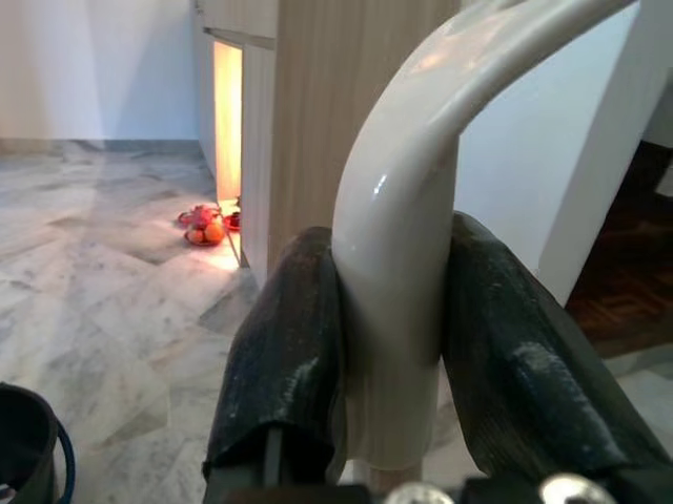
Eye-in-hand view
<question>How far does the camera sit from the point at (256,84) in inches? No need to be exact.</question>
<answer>46</answer>
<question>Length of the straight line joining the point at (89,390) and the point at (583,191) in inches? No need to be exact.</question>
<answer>48</answer>
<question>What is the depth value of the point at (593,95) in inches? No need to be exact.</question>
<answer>32</answer>
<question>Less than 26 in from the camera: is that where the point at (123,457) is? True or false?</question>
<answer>false</answer>
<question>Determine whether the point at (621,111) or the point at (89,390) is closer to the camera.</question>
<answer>point at (621,111)</answer>
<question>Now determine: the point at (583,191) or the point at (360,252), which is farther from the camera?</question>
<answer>point at (583,191)</answer>
